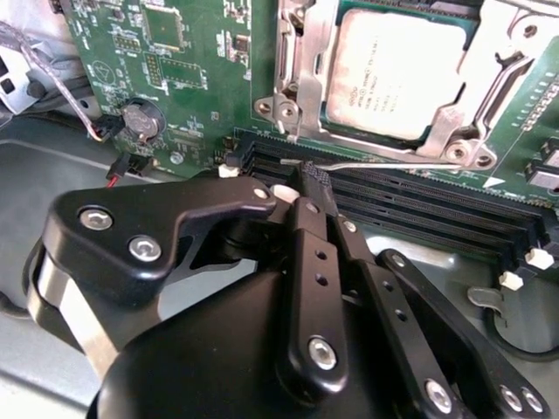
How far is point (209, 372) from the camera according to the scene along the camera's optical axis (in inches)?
2.35

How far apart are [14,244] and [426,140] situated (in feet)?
0.682

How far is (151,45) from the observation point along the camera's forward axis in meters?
0.149

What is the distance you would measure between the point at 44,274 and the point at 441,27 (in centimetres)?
12.6

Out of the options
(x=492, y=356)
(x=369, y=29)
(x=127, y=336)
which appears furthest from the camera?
(x=369, y=29)

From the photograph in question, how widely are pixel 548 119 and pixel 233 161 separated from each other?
12.3cm

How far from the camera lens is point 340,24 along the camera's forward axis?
0.371ft

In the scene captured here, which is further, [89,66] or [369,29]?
[89,66]

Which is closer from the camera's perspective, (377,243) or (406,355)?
(406,355)

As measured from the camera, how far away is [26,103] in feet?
0.699

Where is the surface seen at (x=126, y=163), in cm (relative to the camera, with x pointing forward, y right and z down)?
(19.7, -8.7, -2.5)

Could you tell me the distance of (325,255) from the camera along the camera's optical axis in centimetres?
9.5

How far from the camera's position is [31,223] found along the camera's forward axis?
19.0cm

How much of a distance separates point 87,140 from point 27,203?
0.053 metres

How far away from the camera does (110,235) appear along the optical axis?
0.072 metres

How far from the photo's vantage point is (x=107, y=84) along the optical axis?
17.4 centimetres

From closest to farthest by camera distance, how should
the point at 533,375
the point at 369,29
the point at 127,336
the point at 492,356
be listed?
1. the point at 127,336
2. the point at 492,356
3. the point at 369,29
4. the point at 533,375

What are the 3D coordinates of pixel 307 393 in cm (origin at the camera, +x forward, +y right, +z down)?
(6.0, 0.5, 3.3)

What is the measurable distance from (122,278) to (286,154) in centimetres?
11.1

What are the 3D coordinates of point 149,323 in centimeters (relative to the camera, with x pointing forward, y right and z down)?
(6.9, -2.6, 2.3)

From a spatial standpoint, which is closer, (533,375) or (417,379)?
(417,379)

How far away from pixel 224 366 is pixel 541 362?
0.536 feet

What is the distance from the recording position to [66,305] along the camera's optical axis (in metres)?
0.073
